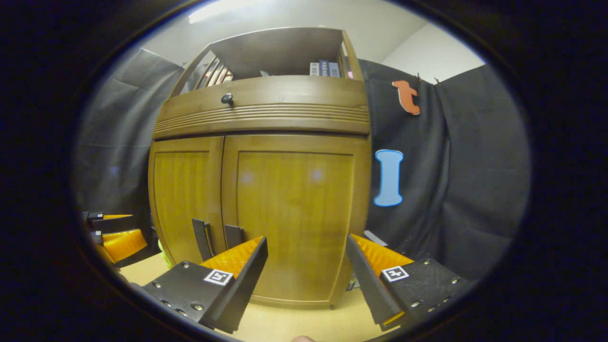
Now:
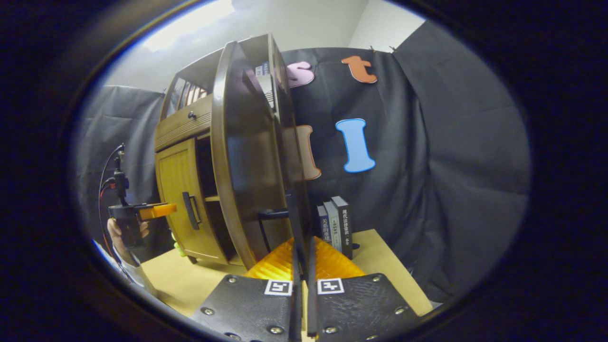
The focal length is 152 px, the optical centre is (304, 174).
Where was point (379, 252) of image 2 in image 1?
hidden
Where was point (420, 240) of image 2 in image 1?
hidden
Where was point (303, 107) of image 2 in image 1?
hidden
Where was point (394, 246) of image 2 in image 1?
hidden
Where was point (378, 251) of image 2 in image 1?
hidden
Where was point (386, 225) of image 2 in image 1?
hidden
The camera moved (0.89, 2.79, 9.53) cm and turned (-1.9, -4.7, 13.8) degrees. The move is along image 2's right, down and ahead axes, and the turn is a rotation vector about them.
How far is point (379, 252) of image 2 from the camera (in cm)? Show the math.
Same point in image 1: hidden, so can't triangulate
Depth ≈ 45.3 cm
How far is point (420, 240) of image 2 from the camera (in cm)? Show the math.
Same point in image 1: hidden, so can't triangulate
Depth ≈ 70.4 cm
